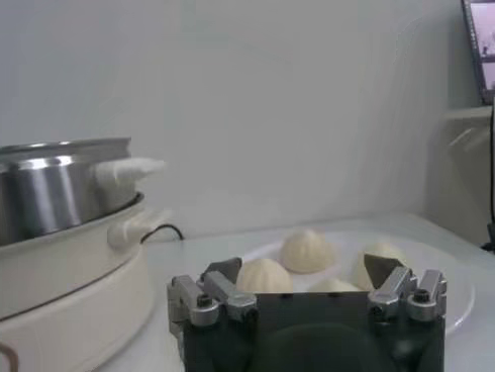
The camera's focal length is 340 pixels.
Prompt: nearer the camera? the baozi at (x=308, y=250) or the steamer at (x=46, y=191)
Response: steamer

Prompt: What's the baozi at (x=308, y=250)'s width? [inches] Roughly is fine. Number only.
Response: 3

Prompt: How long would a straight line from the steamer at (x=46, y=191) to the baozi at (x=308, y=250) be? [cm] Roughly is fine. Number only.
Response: 33

